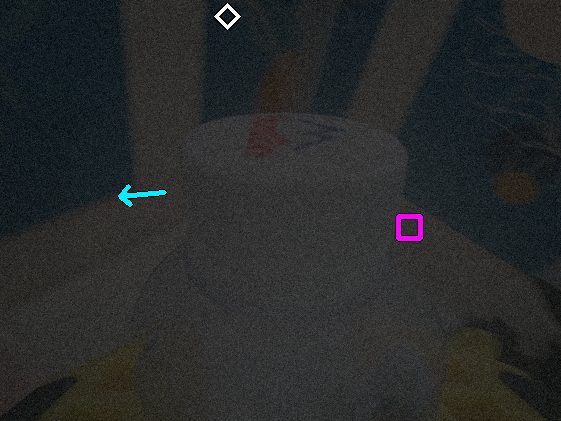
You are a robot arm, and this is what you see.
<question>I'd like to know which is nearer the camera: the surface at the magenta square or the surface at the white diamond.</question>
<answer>The surface at the white diamond is nearer.</answer>
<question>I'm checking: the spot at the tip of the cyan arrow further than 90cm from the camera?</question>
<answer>No</answer>
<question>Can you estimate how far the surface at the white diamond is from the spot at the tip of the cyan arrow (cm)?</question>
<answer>Approximately 33.2cm.</answer>
